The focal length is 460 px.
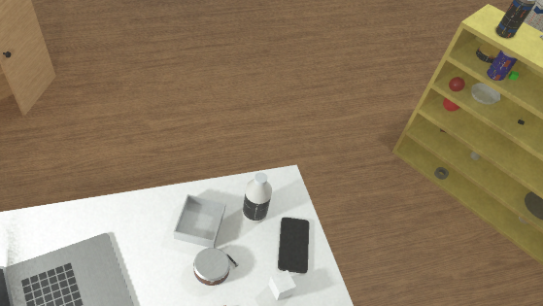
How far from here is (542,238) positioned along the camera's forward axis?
82.22 inches

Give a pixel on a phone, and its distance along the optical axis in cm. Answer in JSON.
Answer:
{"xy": [293, 245], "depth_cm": 112.8}

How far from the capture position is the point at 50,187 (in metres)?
1.940

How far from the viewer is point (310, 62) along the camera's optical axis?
8.823 ft

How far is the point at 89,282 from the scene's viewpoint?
3.255 ft

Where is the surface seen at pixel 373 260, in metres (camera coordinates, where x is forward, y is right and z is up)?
(1.925, 0.419, -0.448)

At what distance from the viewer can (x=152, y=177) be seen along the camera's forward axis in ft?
6.717

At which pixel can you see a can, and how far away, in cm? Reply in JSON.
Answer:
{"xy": [211, 266], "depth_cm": 103.3}

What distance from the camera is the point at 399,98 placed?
2.583 m

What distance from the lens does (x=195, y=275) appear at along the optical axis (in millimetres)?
1037

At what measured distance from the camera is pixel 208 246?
1.098 meters

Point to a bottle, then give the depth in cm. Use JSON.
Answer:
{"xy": [256, 198], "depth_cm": 107.9}

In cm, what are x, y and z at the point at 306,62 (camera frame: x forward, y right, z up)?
(268.5, 19.2, 50.7)

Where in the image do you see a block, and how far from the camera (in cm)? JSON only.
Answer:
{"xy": [282, 285], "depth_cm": 102.0}
